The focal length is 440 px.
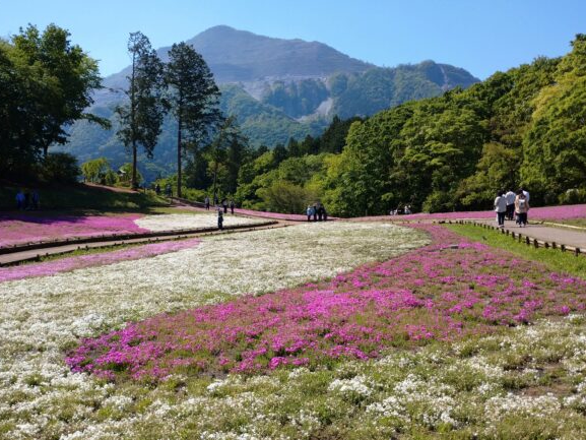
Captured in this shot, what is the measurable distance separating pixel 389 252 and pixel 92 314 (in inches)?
696

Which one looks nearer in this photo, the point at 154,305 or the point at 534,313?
the point at 534,313

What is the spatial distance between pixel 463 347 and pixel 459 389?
8.02ft

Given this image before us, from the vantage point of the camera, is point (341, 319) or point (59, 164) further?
point (59, 164)

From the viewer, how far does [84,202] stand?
6025cm

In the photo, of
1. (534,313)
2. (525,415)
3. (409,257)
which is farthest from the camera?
(409,257)

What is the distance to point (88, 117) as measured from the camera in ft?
258

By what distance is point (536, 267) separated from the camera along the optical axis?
19313mm

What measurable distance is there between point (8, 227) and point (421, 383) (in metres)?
40.2

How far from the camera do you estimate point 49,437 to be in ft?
27.2

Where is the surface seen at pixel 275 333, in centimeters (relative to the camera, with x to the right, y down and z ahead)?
(-52, 347, 1330)

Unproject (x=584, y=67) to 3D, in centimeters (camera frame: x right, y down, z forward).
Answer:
(4032, -2105, 5951)

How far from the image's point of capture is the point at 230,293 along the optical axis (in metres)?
19.4

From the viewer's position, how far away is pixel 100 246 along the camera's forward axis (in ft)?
112

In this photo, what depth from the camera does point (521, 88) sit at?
2934 inches

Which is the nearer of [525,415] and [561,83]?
[525,415]

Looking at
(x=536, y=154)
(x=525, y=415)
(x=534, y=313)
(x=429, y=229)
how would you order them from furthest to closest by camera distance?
(x=536, y=154) → (x=429, y=229) → (x=534, y=313) → (x=525, y=415)

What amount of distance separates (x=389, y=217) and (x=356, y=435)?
49.7 metres

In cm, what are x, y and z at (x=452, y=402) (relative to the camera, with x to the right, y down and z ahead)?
(313, 358, 848)

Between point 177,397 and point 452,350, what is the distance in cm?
706

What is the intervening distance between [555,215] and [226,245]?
95.1 ft

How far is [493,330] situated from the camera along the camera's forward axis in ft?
41.6

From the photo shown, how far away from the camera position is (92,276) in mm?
23707
